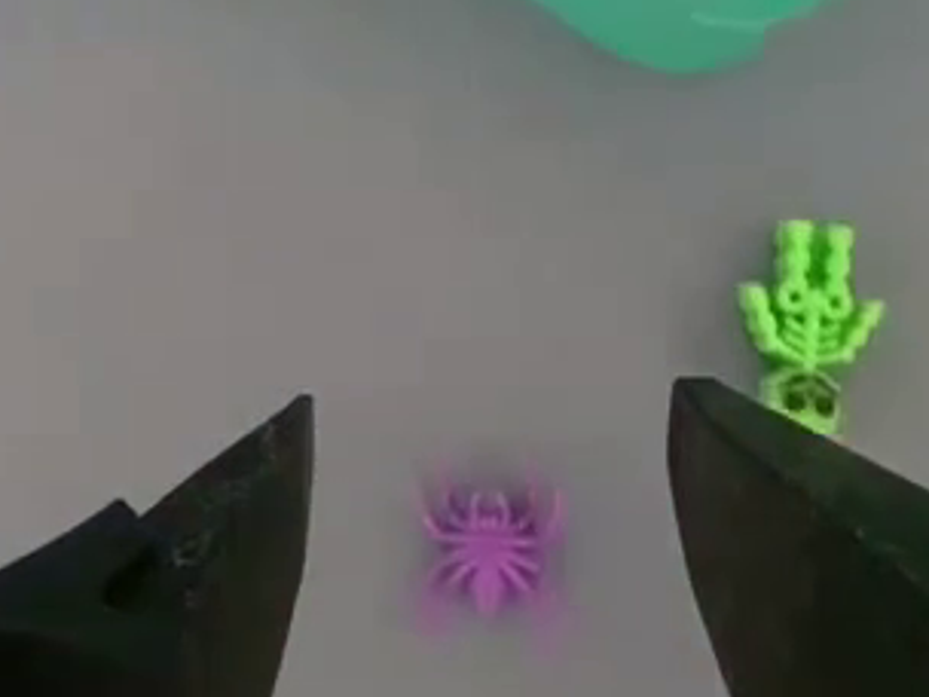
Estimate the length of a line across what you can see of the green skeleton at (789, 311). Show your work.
Physical size ~ 2.1 cm
Edges: (736, 291), (867, 342)
Apparent size = sqrt((867 - 736)**2 + (342 - 291)**2) = 141 px
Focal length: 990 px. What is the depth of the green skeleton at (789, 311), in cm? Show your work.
Distance = focal length * physical size / apparent size = 990 * 2.1 / 141 = 14.7 cm
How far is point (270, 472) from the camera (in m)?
0.080
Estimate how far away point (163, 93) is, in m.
0.186
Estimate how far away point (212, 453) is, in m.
0.176
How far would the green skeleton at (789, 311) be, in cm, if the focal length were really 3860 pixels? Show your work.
Distance = focal length * physical size / apparent size = 3860 * 2.1 / 141 = 57.5 cm
